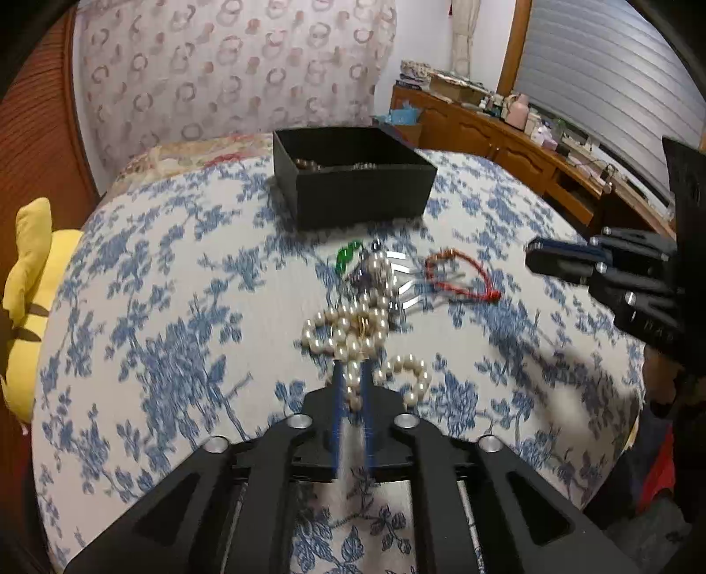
[INFO] estimated depth of point (247,131): 1618 millimetres.
[INFO] shallower of point (441,355) and point (194,118): Point (441,355).
[INFO] est. distance point (561,443) to point (194,118): 2217 millimetres.
